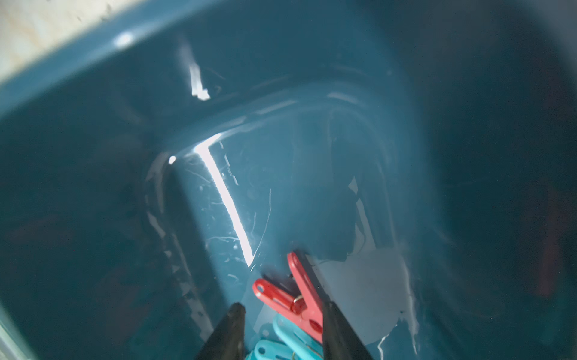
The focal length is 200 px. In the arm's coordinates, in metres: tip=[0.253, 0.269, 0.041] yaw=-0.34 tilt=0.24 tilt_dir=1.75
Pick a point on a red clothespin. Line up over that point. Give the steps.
Red clothespin: at (305, 298)
Where the gripper would land: (290, 275)
Gap right in the picture ~ 0.008 m
Gap up in the picture ~ -0.012 m
Picture right, in the arm's axes = (cos(yaw), sin(yaw)) = (cos(-0.34), sin(-0.34)) = (0.943, -0.333)
Picture up, in the arm's axes = (-sin(yaw), cos(yaw)) = (0.333, 0.943)
Move = gap right * picture right + gap up * picture up = 0.008 * (0.943, -0.333) + (-0.012) * (0.333, 0.943) = (0.004, -0.014) m
Target = tip + move = (0.253, 0.269) + (0.004, -0.014) = (0.257, 0.255) m
Length of the move = sqrt(0.004**2 + (-0.014)**2) = 0.015 m
Lined up before moving (within 0.02 m)? 0.015 < 0.02, so yes
